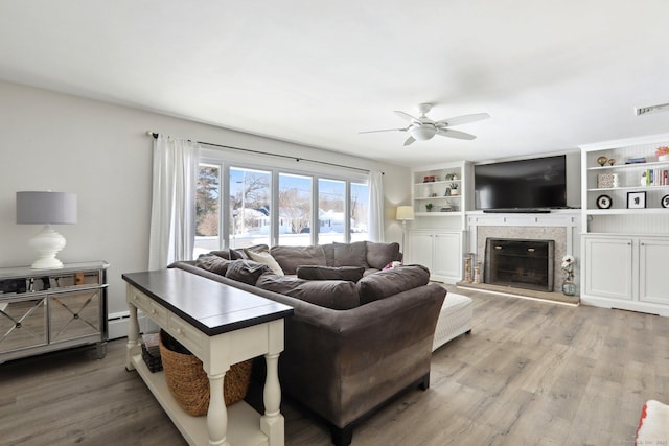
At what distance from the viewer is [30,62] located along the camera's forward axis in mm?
2432

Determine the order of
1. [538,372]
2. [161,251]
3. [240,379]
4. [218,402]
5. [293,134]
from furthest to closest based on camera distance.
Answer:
[293,134] > [161,251] > [538,372] > [240,379] > [218,402]

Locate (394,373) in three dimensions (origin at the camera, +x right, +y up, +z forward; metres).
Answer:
(0.38, -0.95, 2.02)

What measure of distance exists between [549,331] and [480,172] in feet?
10.9

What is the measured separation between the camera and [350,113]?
353 cm

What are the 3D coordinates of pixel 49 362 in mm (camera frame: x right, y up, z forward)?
(-2467, -1213, 2781)

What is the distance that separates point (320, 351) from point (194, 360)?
0.73m

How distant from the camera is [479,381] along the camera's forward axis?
2465mm

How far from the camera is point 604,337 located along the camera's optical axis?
341 centimetres

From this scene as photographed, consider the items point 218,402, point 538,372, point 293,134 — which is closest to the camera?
point 218,402

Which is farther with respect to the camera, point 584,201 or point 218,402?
point 584,201

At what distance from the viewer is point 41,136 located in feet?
9.69

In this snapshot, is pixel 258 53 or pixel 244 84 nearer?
pixel 258 53

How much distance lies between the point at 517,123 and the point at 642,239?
242 centimetres

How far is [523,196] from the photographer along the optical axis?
5562 millimetres

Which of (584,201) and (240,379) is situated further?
(584,201)

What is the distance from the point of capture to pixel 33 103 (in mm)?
2916

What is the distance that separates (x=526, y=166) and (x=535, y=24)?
4.21 m

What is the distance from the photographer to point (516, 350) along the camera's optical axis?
3.06 metres

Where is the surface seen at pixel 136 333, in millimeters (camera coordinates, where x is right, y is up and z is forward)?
(-1628, -911, 2639)

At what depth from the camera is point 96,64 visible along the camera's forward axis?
246 centimetres

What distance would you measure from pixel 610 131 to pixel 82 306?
6137 mm

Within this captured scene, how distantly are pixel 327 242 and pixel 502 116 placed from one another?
3213mm
